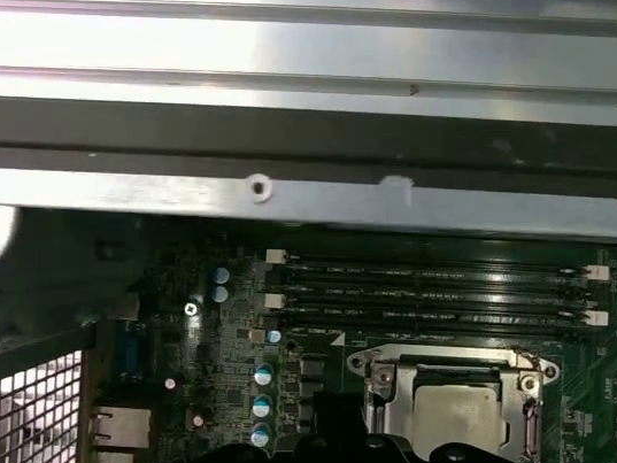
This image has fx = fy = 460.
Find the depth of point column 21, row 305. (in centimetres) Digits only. 10.9
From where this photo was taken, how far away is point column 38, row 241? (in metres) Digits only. 0.107
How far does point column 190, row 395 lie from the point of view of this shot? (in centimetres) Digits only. 22.0
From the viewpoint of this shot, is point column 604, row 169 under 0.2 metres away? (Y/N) Y
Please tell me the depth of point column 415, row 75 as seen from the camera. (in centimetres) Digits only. 25.5
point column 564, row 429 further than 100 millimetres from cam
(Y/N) Y
